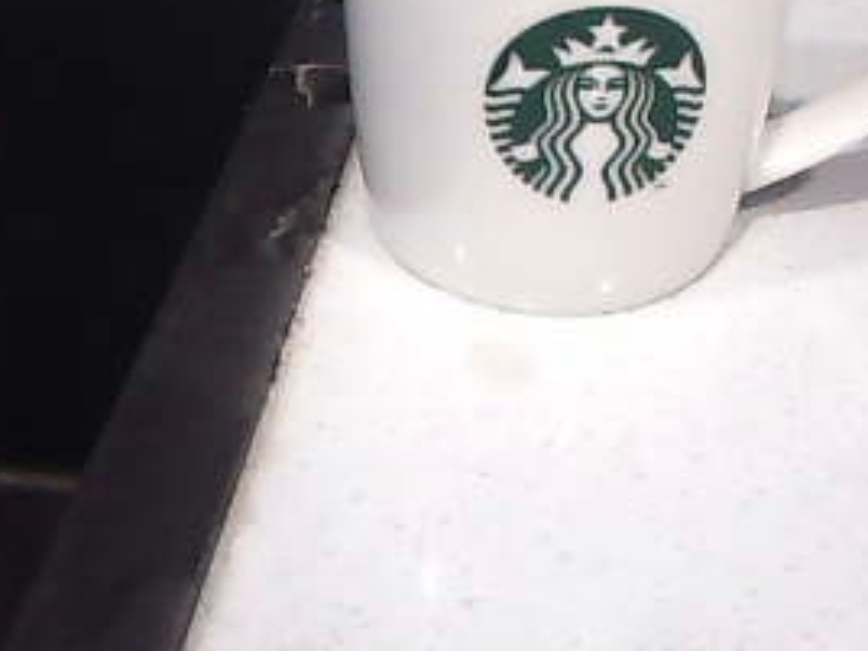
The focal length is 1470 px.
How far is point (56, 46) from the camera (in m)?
0.43
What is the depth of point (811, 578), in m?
0.23
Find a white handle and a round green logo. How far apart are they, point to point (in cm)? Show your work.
White handle: at (808, 134), depth ≈ 30.6 cm
Round green logo: at (597, 85), depth ≈ 25.3 cm
Gap in the image plane ≈ 4.8 cm
Depth gap = 30.6 - 25.3 = 5.3 cm
Distance = √(gap in the image plane² + depth gap²) = √(4.8² + 5.3²) = 7.2 cm
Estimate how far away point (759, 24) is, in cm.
26.3
